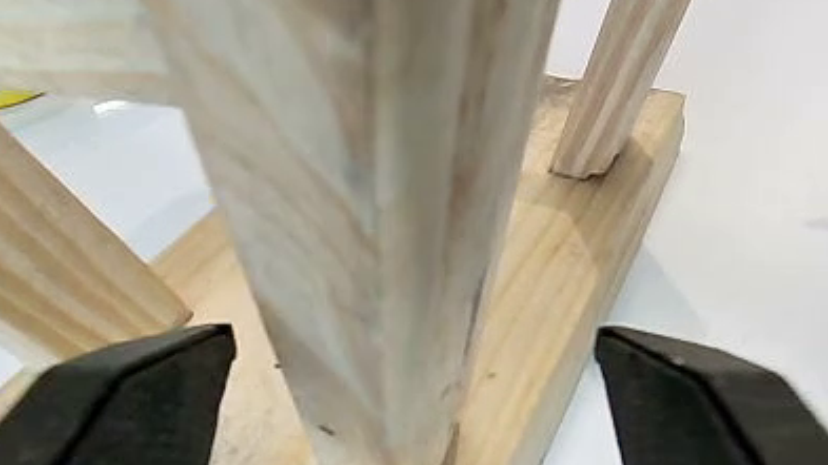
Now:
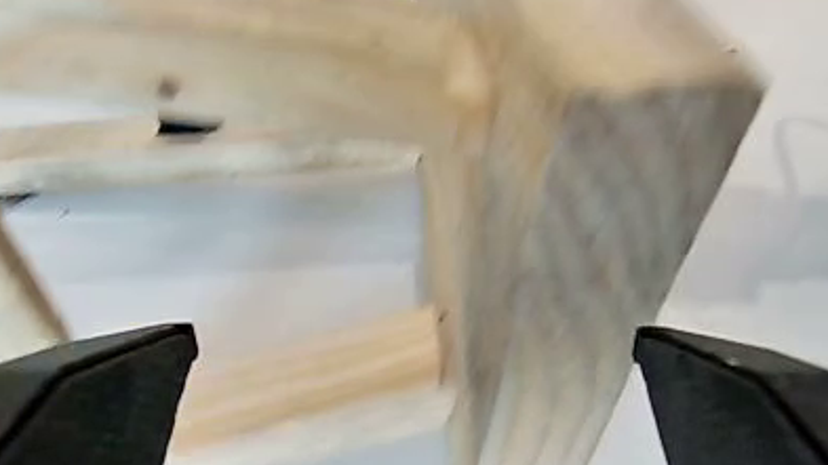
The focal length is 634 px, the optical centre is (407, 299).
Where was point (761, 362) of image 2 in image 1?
on the gripper
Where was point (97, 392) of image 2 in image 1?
on the gripper
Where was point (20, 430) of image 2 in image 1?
on the gripper
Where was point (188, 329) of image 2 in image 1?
on the gripper
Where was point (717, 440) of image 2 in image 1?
on the gripper
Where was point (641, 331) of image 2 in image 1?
on the gripper
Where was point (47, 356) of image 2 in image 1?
on the gripper
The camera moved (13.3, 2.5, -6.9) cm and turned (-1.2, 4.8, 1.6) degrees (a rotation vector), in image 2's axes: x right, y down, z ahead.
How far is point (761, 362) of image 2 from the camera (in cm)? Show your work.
Match in image 1: it moves with the camera, so can't triangulate
Estimated depth ≈ 7.4 cm
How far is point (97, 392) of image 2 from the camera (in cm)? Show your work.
Match in image 1: it moves with the camera, so can't triangulate
Estimated depth ≈ 7.5 cm
